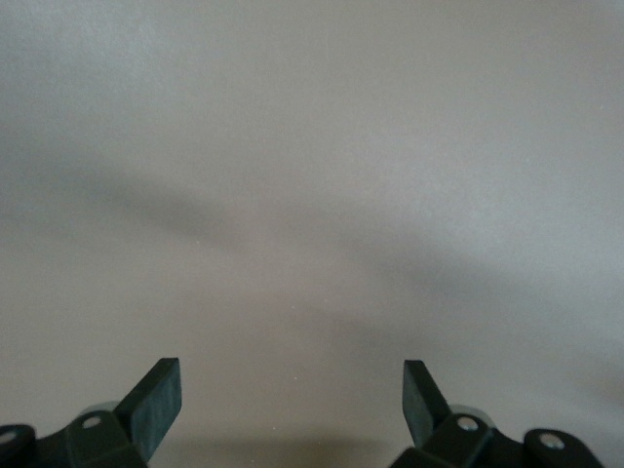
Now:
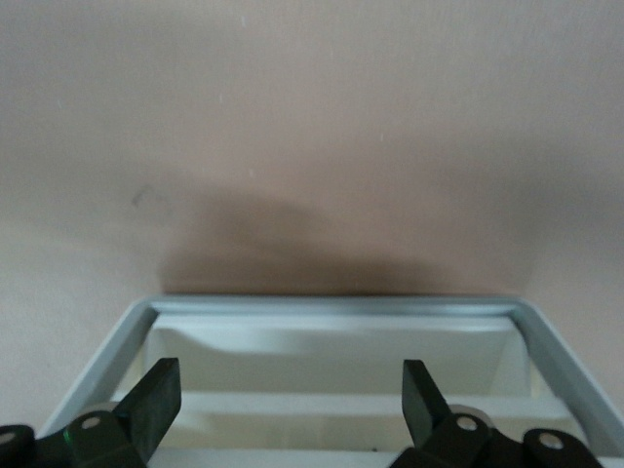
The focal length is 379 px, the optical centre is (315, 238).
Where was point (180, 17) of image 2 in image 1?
[238, 427]
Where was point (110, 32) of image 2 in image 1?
[195, 433]
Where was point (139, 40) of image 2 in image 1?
[211, 437]
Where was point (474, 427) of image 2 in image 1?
on the gripper
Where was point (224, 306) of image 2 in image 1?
out of view
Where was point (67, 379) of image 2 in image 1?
out of view
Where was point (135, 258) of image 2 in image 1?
out of view
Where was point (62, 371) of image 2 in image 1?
out of view
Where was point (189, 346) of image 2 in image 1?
out of view
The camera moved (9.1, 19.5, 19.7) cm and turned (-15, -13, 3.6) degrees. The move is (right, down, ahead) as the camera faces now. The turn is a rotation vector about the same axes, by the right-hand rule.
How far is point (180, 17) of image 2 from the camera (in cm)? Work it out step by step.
In image 1: (238, 427)
Lens distortion: small
Without the rotation = (238, 427) rotated by (15, 13, -3.6) degrees = (336, 314)
Disparity in y = 314 − 17 = 297 px
Pixels from centre = 314 − 238 = 76 px
Depth = (focal length × move down − pixels from centre × move ahead) / disparity = (379 × 19.5 − 76 × 19.7) / 297 = (7390.5 − 1497.2) / 297 = 5893.3 / 297 = 19.8 cm
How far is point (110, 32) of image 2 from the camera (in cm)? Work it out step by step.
In image 1: (195, 433)
Lens distortion: small
Without the rotation = (195, 433) rotated by (15, 13, -3.6) degrees = (299, 319)
Disparity in y = 319 − 32 = 287 px
Pixels from centre = 319 − 238 = 81 px
Depth = (focal length × move down − pixels from centre × move ahead) / disparity = (379 × 19.5 − 81 × 19.7) / 287 = (7390.5 − 1595.7) / 287 = 5794.8 / 287 = 20.2 cm
